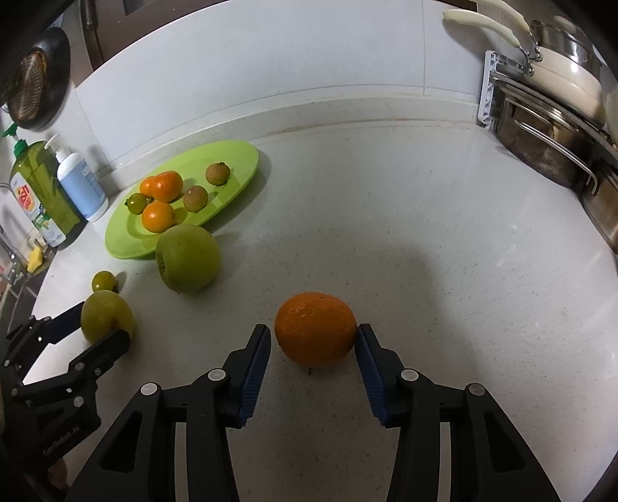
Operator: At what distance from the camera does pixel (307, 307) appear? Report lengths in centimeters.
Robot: 10.6
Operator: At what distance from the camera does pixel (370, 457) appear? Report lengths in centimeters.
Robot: 8.9
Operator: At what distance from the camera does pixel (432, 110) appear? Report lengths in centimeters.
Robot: 30.8
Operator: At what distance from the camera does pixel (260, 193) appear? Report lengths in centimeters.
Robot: 22.9
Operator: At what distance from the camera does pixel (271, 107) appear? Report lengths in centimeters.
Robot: 29.7
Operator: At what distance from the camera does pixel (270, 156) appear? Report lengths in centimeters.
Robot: 27.9
